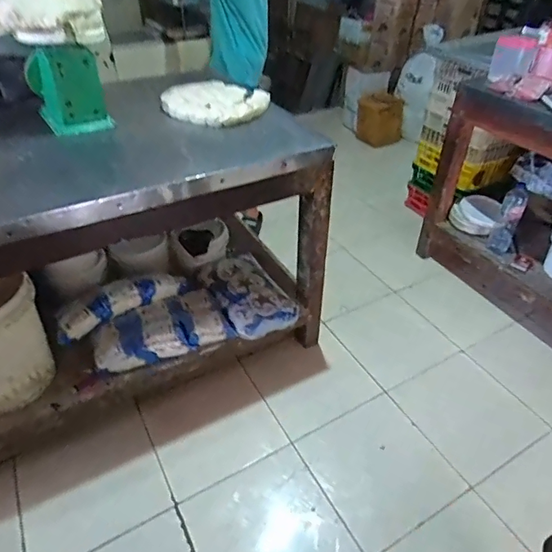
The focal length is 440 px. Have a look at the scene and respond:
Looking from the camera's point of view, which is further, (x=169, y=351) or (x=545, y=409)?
(x=545, y=409)

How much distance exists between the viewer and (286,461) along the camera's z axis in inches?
55.90

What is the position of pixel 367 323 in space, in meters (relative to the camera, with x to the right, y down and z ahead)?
(0.427, 0.220, 2.063)

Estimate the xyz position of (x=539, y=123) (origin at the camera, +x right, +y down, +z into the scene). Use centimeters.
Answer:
(86.4, -49.9, 144.7)

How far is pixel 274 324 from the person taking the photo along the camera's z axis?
1.49 m

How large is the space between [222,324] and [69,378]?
1.669 ft

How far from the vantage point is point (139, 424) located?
1526 millimetres

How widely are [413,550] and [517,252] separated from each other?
129.7 cm

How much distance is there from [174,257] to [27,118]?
0.74 m

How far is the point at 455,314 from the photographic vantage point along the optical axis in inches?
74.61

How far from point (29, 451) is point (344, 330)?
1.33m

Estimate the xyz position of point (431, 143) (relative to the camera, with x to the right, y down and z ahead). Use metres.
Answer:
(0.803, -0.687, 2.288)

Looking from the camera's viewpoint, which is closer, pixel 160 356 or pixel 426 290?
pixel 160 356

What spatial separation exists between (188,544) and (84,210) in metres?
0.94

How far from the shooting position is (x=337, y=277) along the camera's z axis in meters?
2.07

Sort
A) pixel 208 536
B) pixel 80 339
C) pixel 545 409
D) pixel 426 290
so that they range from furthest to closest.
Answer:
pixel 426 290 → pixel 545 409 → pixel 80 339 → pixel 208 536

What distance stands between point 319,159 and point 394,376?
1.31 m

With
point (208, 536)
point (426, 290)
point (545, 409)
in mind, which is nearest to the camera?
point (208, 536)

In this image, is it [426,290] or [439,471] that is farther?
[426,290]

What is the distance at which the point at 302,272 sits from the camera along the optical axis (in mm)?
1558

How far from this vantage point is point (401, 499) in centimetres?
133.9

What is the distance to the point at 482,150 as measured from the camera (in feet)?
6.79

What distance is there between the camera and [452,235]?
2031 millimetres
